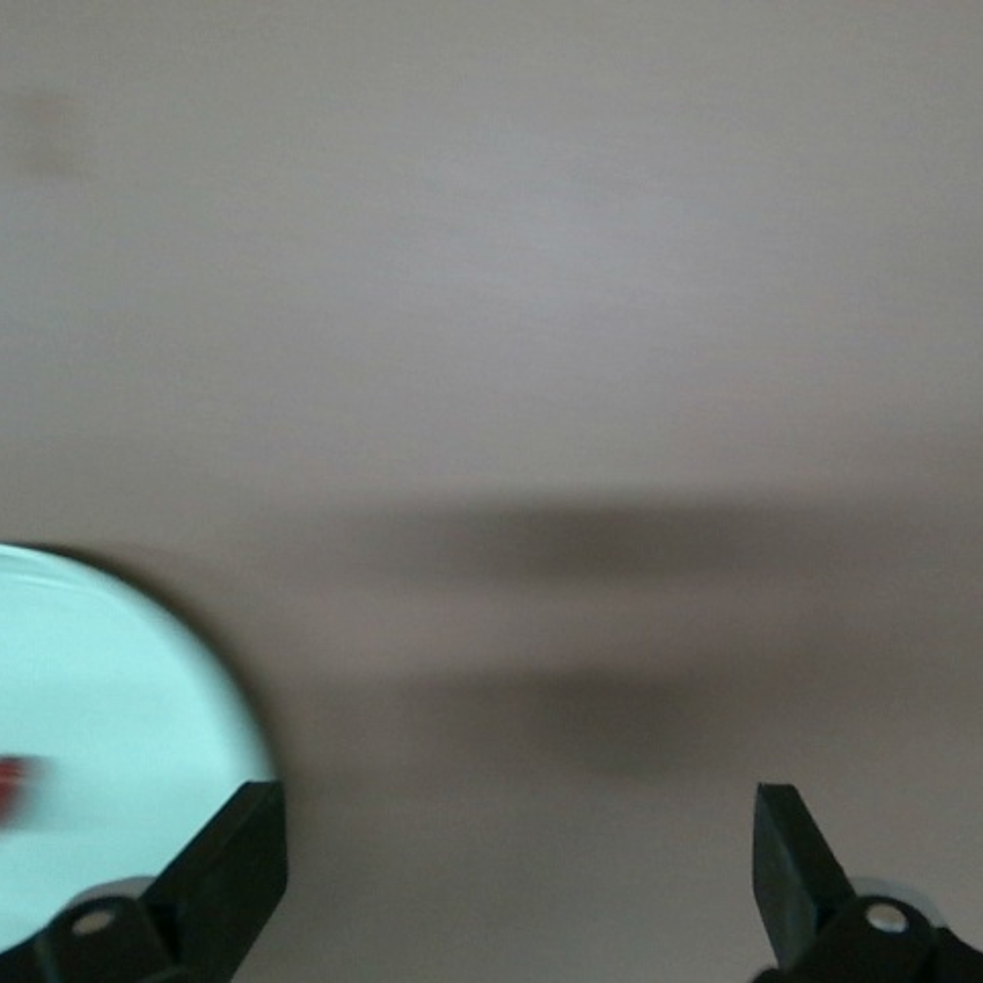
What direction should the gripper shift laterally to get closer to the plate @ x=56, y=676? Left
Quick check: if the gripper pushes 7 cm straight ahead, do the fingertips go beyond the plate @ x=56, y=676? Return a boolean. False
